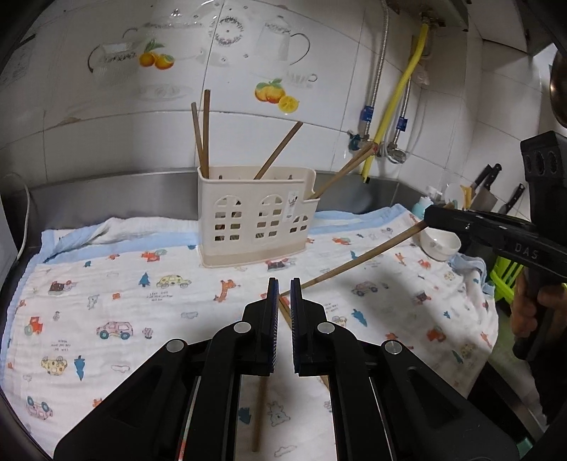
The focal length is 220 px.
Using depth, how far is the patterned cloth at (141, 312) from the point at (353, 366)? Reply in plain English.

The vector from the patterned cloth at (141, 312) to the point at (353, 366) has a length of 26.4 centimetres.

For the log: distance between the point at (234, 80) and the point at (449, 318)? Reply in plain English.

A string stretched from the point at (234, 80) to the point at (449, 318) would measure 58.8 centimetres.

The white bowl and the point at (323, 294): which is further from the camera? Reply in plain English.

When the white bowl and the point at (323, 294) are compared by camera distance, the farther is the white bowl.

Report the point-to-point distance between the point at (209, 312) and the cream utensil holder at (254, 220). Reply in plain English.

The point at (209, 312) and the cream utensil holder at (254, 220) sit about 14.2 centimetres from each other.

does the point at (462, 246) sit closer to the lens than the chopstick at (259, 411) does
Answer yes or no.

no

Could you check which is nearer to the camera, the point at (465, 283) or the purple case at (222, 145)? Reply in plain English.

I can't spot any purple case.

